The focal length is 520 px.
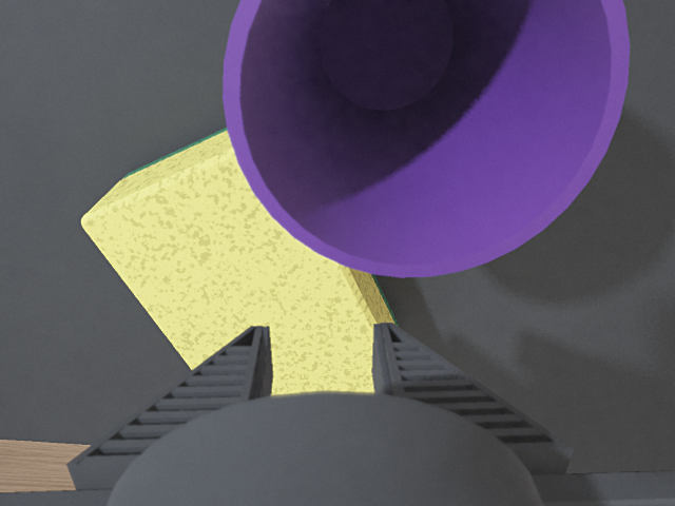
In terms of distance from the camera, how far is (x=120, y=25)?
172mm

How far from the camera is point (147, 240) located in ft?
0.541

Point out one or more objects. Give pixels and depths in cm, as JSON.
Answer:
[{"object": "cup", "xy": [422, 121], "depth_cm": 16.5}, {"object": "sponge", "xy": [235, 271], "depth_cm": 17.0}]

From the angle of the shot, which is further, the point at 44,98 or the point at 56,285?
the point at 56,285

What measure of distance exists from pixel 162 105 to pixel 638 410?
10.14 inches

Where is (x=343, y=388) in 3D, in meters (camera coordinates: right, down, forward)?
(0.002, 0.051, 0.195)

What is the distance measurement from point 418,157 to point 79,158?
0.424 feet

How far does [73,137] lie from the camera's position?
191 mm

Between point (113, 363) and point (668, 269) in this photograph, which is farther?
point (113, 363)

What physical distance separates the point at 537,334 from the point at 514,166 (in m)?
0.138

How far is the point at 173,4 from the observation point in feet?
0.553

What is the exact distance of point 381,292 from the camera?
0.216 metres

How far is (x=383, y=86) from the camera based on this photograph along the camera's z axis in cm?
17.7

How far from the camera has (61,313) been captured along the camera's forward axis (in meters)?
0.230

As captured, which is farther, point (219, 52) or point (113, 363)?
point (113, 363)

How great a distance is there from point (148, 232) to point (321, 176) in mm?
69

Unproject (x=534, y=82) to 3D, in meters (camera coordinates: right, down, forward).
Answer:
(0.045, -0.039, 0.117)

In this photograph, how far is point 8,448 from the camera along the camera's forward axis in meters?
1.339
